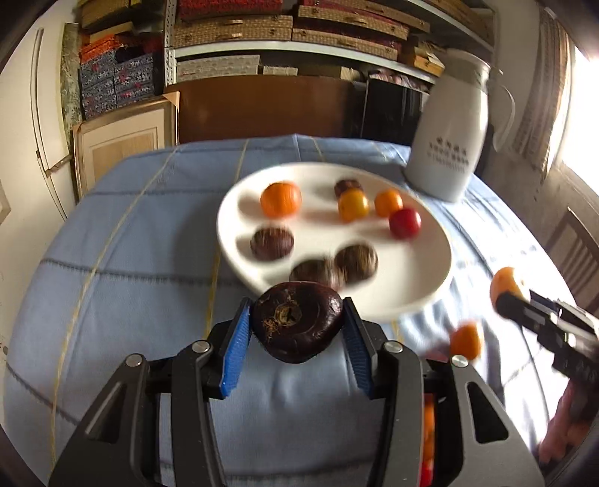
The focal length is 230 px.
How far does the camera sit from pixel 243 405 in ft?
0.420

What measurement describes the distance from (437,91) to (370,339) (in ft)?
1.413

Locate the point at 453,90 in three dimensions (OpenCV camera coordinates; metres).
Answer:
(0.270, -0.268, 0.255)

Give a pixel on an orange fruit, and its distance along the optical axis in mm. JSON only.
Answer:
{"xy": [466, 341], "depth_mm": 143}

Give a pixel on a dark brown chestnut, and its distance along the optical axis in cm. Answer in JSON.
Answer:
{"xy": [297, 326], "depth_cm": 10.4}

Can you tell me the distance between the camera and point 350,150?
1.586 ft

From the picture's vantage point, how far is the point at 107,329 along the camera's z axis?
147 mm

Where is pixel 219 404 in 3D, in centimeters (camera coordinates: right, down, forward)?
(-5.3, 10.9, 12.6)

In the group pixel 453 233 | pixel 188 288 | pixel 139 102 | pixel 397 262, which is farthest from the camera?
pixel 139 102

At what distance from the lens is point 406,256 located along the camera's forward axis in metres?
0.238

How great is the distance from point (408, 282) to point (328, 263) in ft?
0.309

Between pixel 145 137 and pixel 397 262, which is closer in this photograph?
pixel 397 262

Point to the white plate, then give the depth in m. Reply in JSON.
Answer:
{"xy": [427, 270], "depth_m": 0.211}

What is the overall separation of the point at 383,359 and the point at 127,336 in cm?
19.7

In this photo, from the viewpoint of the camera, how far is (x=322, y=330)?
0.333 ft

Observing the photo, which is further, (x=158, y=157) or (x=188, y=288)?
(x=158, y=157)

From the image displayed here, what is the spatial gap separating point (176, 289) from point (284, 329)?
0.450 feet

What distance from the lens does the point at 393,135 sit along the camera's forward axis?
997 millimetres

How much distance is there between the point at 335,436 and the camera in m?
0.115

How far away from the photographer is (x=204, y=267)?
213 millimetres
